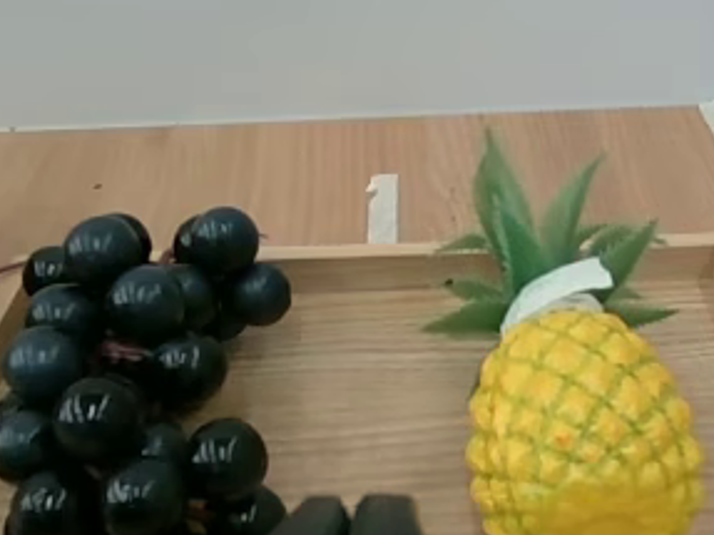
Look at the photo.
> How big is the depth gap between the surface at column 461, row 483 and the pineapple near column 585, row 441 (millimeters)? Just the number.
62
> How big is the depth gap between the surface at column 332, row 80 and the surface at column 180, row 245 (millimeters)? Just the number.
171
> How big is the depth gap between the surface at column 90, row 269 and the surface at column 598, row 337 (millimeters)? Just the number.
43
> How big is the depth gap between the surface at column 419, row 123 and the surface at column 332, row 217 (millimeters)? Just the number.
67
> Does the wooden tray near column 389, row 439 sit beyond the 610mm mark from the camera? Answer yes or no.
No
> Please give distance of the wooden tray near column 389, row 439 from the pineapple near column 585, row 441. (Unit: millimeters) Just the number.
90
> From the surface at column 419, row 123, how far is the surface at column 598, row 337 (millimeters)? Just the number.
265
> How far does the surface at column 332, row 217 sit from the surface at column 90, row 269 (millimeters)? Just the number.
153
